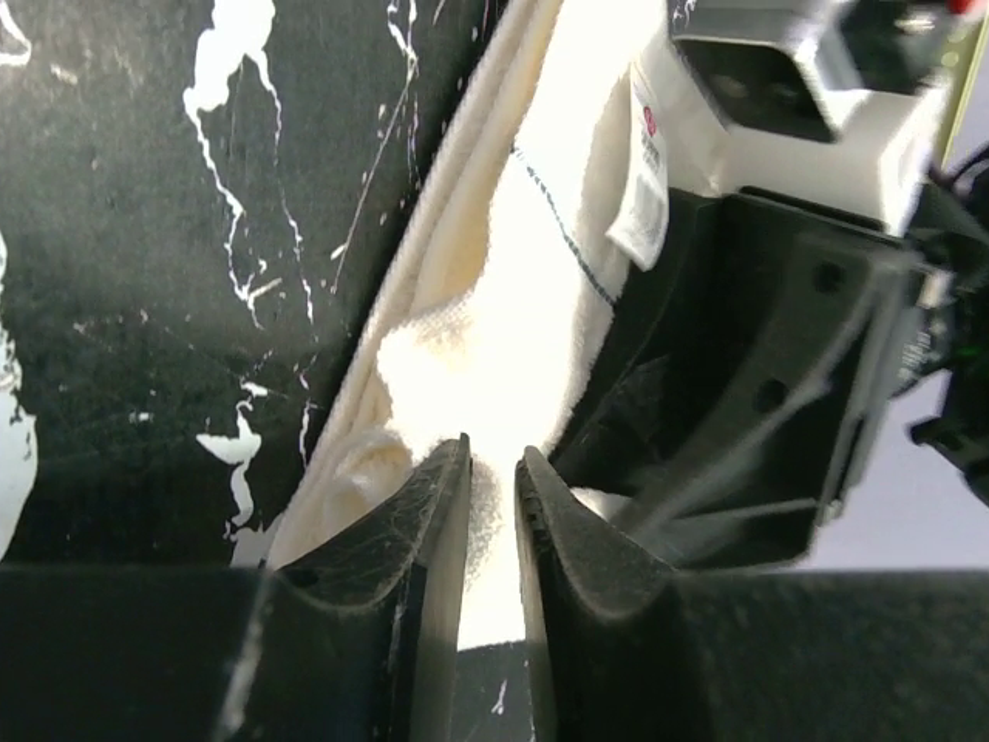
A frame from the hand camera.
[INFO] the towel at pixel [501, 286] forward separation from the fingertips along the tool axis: 3 centimetres
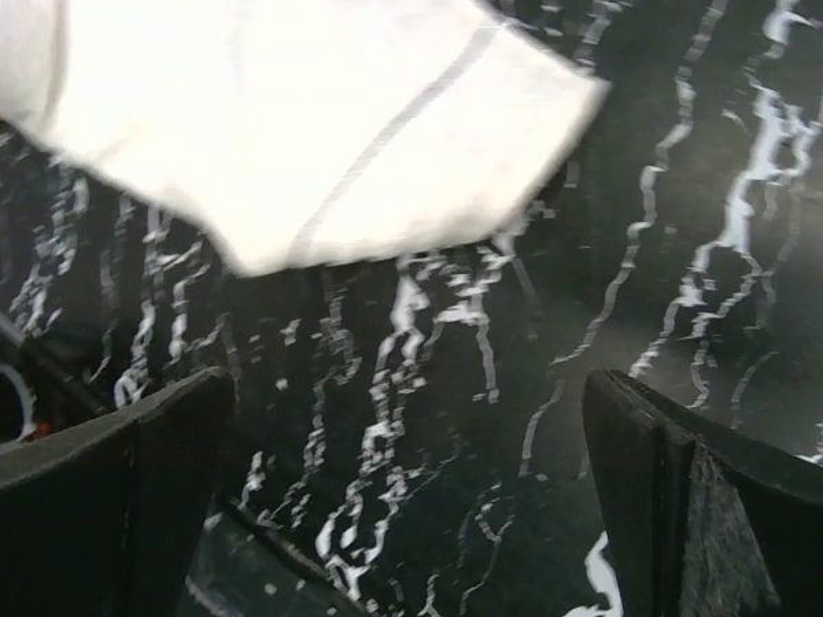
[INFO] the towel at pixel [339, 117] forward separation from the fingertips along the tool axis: 17 centimetres
